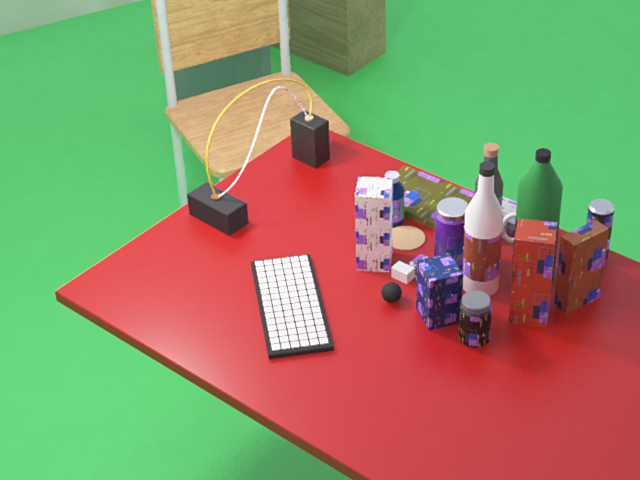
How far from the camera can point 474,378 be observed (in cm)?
245.9

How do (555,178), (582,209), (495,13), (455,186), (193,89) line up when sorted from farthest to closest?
1. (495,13)
2. (193,89)
3. (582,209)
4. (455,186)
5. (555,178)

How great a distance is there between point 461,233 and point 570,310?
0.27 meters

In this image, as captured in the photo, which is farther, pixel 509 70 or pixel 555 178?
pixel 509 70

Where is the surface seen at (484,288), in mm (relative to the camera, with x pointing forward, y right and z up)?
(2634, 337, -99)

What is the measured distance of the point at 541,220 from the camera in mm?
2552

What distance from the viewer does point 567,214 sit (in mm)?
4146

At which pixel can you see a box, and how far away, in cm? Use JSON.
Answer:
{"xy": [439, 291], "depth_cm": 251.4}

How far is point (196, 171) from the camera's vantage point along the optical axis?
440.8cm

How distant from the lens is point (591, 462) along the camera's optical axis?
2281mm

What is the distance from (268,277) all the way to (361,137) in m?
1.92

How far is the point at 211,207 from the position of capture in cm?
282.6

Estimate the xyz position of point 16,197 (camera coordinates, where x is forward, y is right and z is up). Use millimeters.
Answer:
(4320, -1019, 143)

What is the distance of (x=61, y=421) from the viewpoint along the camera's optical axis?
3.48m

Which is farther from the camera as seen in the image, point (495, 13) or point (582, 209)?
point (495, 13)

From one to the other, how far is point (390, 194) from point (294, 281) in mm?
272

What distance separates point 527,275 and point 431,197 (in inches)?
18.09

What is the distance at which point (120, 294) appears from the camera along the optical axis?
2691 mm
